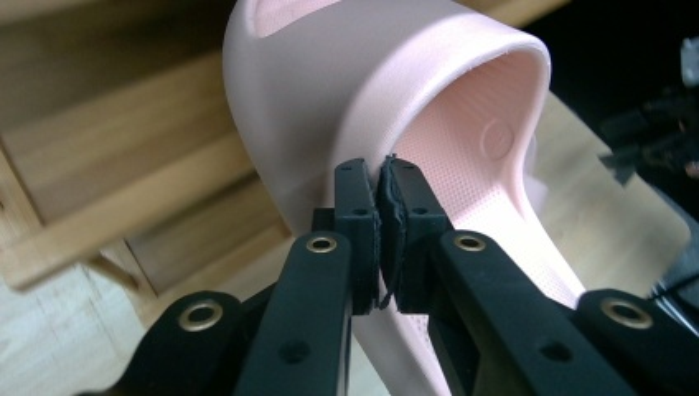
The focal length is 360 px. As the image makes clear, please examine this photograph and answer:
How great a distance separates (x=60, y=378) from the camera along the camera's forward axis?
293 millimetres

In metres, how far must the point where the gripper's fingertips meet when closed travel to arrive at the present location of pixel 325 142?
0.042

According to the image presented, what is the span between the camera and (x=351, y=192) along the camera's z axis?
0.096 m

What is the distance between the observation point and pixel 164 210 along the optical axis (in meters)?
0.181

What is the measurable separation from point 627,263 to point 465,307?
510mm

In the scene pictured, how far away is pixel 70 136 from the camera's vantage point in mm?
191

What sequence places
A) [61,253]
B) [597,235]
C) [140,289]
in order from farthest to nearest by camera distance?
[597,235], [140,289], [61,253]

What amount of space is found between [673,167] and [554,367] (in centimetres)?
41.2

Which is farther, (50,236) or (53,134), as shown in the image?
(53,134)

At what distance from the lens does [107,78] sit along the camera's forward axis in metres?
0.210

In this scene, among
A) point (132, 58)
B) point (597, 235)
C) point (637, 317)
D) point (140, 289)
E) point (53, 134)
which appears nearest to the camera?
point (637, 317)

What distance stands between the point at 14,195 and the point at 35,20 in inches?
4.81

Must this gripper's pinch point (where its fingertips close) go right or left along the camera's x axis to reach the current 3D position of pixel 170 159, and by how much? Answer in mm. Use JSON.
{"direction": "left", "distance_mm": 103}

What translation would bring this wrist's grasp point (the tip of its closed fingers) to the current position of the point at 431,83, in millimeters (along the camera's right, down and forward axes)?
(21, -32, 5)

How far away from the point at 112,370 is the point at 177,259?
0.103 meters

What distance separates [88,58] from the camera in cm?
21.3

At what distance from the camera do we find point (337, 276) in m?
0.068

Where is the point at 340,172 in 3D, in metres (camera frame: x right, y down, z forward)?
(-0.003, -0.008, 0.109)

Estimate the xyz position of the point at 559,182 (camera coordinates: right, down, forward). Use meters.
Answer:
(0.285, -0.022, 0.482)

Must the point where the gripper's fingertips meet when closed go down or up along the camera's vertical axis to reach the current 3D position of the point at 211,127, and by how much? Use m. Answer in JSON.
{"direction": "up", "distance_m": 0.036}

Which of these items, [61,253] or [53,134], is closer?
[61,253]

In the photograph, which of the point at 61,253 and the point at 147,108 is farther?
the point at 147,108

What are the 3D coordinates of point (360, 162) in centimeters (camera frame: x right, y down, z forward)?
(0.3, -1.2, 11.9)

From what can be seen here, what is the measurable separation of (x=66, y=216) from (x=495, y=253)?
0.193 m

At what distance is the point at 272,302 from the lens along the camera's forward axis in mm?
61

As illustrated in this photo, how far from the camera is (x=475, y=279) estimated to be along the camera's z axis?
65 millimetres

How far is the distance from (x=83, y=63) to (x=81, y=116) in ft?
0.127
